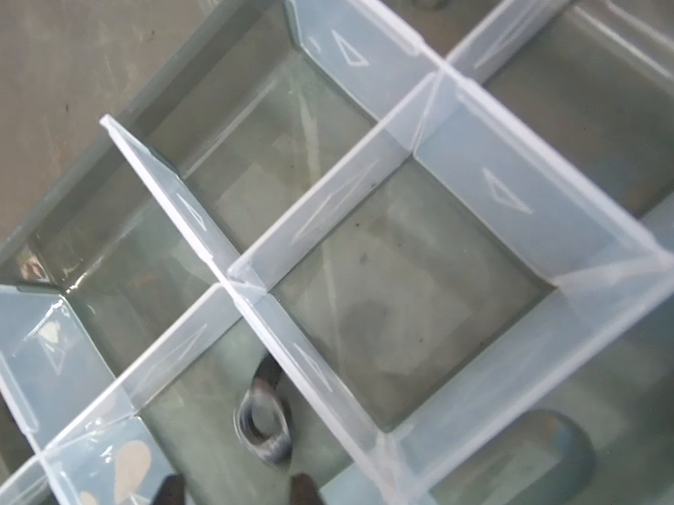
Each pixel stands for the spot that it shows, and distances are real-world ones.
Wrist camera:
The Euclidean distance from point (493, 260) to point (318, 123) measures 0.08 metres.
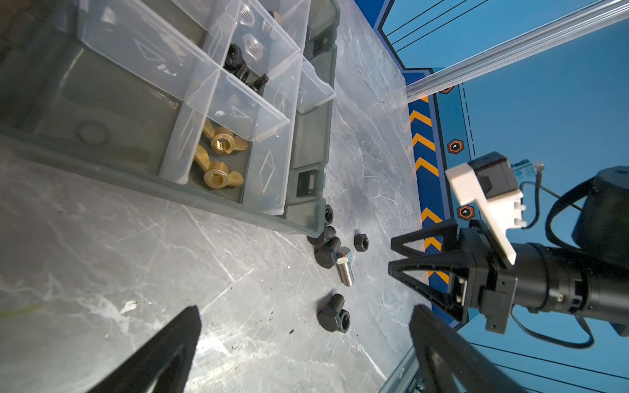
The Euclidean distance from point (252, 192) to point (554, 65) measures 0.86 metres.
